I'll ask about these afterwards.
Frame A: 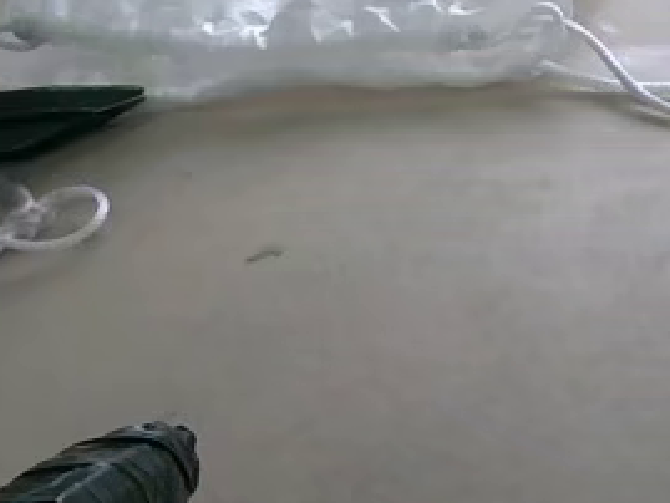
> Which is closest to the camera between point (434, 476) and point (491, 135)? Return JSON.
{"value": "point (434, 476)"}
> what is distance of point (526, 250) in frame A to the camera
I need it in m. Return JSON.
{"value_m": 0.231}
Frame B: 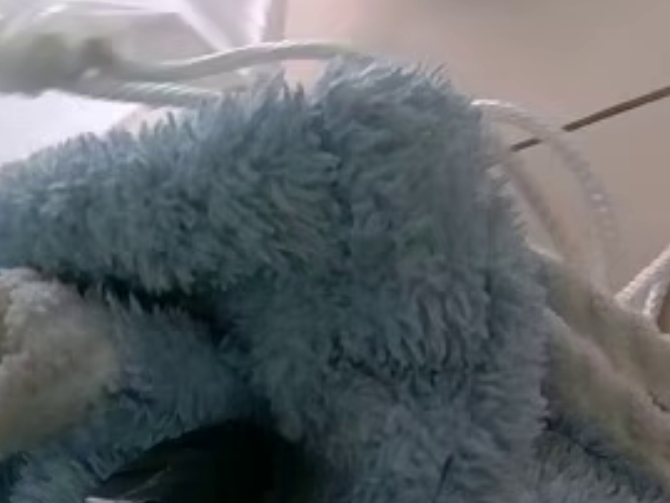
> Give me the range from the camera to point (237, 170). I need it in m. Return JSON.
{"value_m": 0.086}
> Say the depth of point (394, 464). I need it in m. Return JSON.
{"value_m": 0.085}
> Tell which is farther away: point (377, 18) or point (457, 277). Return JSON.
{"value": "point (377, 18)"}
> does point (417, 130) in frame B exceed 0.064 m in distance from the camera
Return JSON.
{"value": true}
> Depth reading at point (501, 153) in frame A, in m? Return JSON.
{"value_m": 0.264}
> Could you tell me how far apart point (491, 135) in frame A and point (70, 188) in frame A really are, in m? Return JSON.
{"value_m": 0.123}
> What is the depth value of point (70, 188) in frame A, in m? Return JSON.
{"value_m": 0.298}
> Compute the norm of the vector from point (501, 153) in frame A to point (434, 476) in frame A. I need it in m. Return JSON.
{"value_m": 0.111}
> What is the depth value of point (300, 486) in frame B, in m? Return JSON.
{"value_m": 0.087}
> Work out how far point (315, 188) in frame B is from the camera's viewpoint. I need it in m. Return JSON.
{"value_m": 0.084}
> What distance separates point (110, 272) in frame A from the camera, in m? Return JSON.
{"value_m": 0.260}
